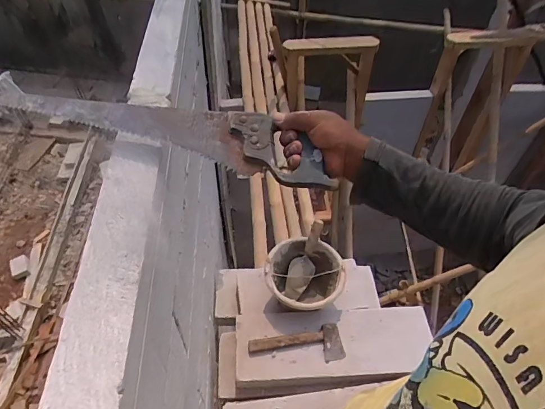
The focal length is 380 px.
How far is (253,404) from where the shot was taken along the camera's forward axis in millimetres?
1075

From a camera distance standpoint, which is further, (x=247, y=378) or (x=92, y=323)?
(x=247, y=378)

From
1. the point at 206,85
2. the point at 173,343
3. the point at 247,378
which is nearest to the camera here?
the point at 173,343

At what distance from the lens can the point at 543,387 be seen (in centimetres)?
17.5

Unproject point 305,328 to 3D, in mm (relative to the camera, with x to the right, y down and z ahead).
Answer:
(102, 385, 1195)

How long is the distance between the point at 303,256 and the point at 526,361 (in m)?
1.155

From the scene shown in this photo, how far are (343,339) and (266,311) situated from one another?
255 millimetres

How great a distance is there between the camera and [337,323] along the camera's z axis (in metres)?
1.224

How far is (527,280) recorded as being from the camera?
0.220m

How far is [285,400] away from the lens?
3.554ft

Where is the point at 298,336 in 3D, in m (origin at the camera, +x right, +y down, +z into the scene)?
(0.080, 0.402, 1.172)

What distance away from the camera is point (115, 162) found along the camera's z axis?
552 millimetres

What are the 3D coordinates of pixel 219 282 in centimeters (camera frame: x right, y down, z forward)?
(-21.3, 31.4, 153.7)

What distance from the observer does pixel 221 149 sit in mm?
531

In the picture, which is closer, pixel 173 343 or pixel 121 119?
pixel 121 119

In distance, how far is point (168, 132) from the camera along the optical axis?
541 mm

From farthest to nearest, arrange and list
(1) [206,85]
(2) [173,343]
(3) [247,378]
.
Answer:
1. (1) [206,85]
2. (3) [247,378]
3. (2) [173,343]

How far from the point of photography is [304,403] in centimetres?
108.0

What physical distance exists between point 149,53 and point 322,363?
952 mm

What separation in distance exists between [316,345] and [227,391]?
1.051 feet

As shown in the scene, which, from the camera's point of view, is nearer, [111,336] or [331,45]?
[111,336]

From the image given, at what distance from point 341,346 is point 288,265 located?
0.320 m

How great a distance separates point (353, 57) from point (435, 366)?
2.656 meters
